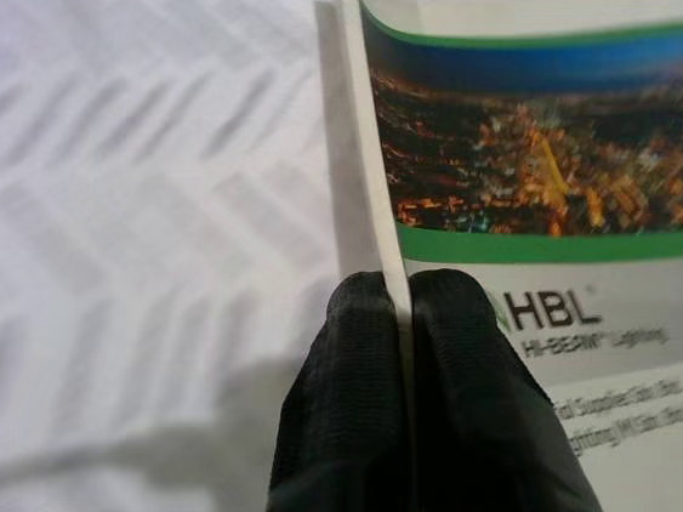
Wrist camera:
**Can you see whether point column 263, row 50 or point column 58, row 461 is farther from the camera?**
Point column 263, row 50

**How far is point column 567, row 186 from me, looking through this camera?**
Roughly 14cm

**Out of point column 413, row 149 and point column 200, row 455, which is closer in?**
Point column 200, row 455

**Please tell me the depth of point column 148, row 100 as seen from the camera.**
Roughly 14cm

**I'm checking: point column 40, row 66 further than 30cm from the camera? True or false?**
False

